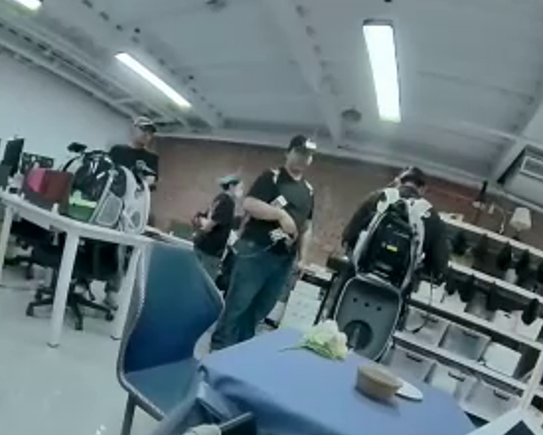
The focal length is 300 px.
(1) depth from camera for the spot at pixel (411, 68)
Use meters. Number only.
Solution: 2.75
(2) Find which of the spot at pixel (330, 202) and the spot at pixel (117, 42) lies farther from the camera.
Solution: spot at pixel (330, 202)
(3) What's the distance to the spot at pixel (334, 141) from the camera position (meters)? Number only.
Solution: 4.28
